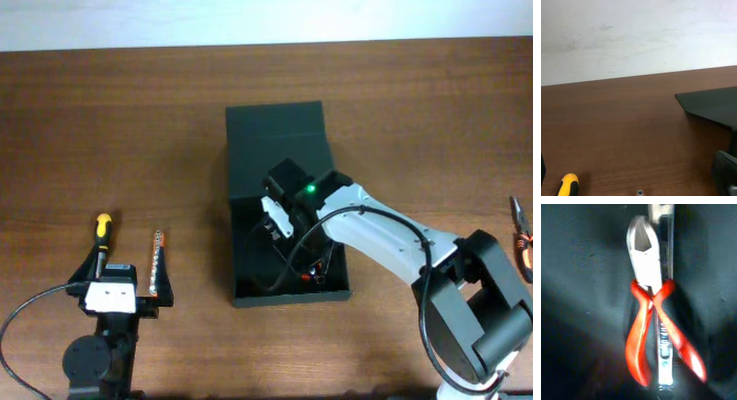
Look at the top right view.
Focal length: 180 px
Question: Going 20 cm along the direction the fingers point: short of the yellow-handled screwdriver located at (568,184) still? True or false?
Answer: false

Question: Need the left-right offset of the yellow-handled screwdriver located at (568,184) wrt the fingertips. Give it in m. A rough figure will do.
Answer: 0.08 m left

